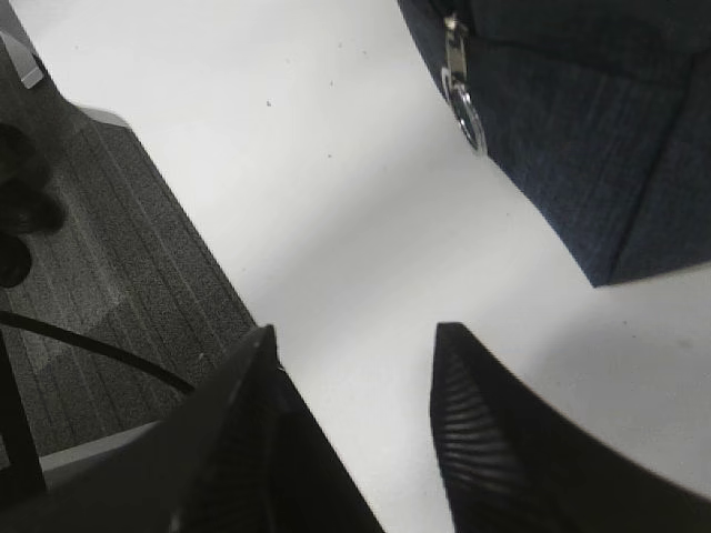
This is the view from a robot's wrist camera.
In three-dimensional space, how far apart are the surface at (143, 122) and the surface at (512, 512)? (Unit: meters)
approximately 0.29 m

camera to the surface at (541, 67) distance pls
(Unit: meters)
approximately 0.14 m

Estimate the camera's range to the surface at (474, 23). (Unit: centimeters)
approximately 13 cm

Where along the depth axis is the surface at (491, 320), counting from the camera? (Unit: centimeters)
approximately 21 cm

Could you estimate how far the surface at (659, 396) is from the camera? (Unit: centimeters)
approximately 19 cm

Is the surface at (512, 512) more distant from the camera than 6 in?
no

